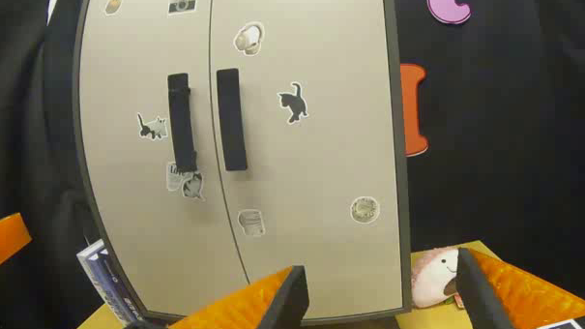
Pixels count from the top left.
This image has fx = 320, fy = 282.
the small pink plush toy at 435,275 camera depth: 66.9 cm.
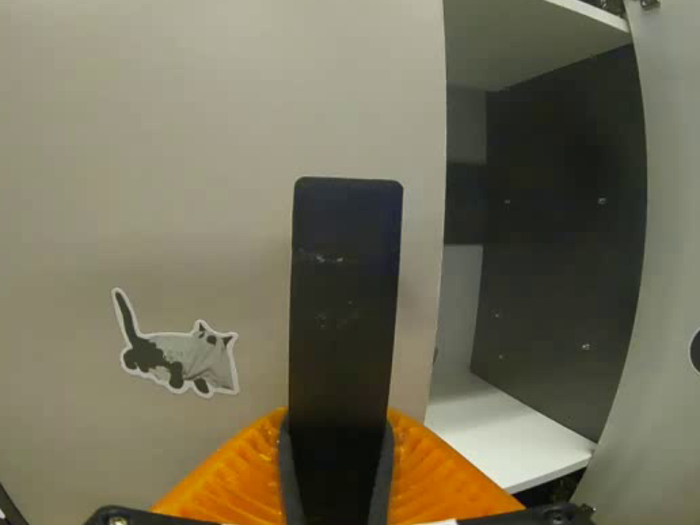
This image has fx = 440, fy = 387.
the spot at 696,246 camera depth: 25.9 cm.
